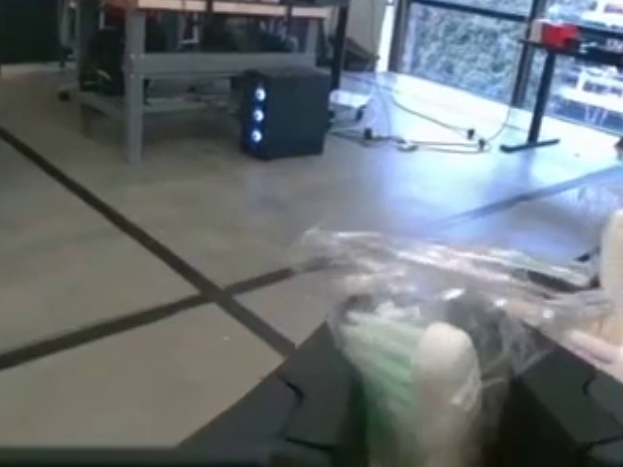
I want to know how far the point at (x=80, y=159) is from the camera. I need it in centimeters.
331.0 centimeters
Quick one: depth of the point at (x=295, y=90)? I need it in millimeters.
3573 millimeters
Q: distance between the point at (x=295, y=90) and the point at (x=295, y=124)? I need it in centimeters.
20.4 centimeters
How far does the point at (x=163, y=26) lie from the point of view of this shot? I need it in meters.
3.435 meters
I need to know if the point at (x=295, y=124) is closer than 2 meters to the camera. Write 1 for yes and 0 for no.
0
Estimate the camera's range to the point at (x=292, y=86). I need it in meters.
3.552 meters
